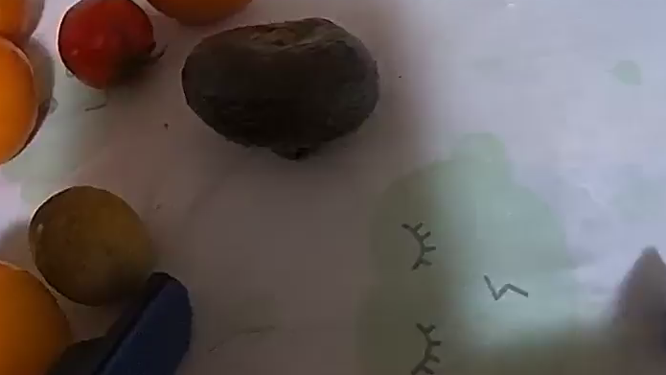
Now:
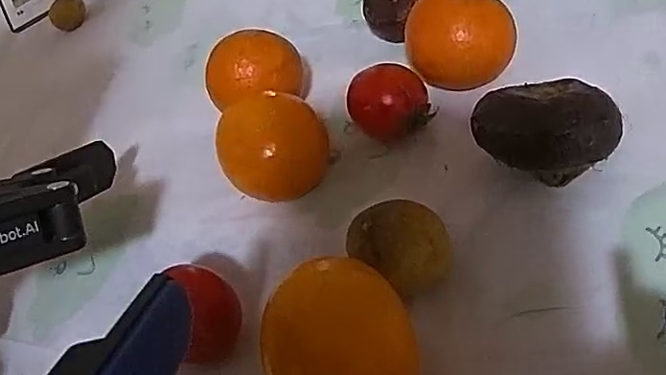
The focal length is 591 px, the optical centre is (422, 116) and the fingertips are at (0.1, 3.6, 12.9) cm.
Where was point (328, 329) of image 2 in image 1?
out of view
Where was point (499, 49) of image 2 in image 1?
out of view
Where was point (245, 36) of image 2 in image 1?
out of view
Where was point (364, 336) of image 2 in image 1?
out of view
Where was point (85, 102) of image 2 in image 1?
out of view
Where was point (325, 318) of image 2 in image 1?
out of view
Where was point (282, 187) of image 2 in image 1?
out of view
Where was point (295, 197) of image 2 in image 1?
[1, 162]
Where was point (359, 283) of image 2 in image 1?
[17, 305]
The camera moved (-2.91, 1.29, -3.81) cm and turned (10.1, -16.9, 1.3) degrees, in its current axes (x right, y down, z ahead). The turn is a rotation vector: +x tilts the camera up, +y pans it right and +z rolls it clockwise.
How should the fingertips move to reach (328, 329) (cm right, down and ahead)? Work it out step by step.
Same point in image 1: out of view, so can't triangulate
Depth ≈ 12.2 cm
Right of the camera ≈ -2.1 cm
Down from the camera ≈ 4.7 cm
From the fingertips = (right, down, depth) − fingertips = (-2.1, 4.7, 12.2) − (0.1, 3.6, 12.9) = (-2.2, 1.1, -0.7) cm
Would the fingertips close on that exact spot? maybe
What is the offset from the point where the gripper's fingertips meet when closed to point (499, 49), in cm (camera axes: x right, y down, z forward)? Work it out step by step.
Same point in image 1: out of view, so can't triangulate
Depth ≈ 20.1 cm
Right of the camera = (x − centre x) × depth ÷ focal length = (499 − 422) × 20.1 ÷ 591 = 2.6 cm
Down from the camera = (y − centre y) × depth ÷ focal length = (49 − 116) × 20.1 ÷ 591 = -2.3 cm
From the fingertips = (right, down, depth) − fingertips = (2.6, -2.3, 20.1) − (0.1, 3.6, 12.9) = (2.5, -5.9, 7.2) cm
Would the fingertips close on that exact spot? no
